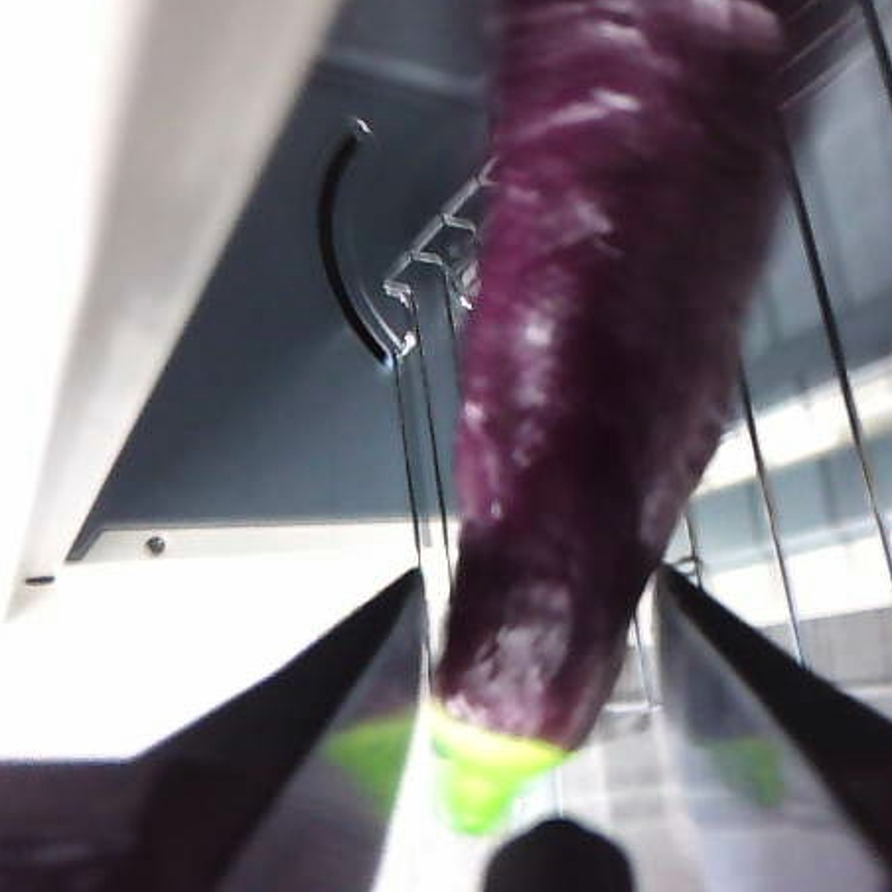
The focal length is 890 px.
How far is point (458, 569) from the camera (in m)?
0.125
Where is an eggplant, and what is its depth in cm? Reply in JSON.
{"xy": [634, 150], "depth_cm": 11.7}
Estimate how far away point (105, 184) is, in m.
0.091
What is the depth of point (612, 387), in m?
0.117
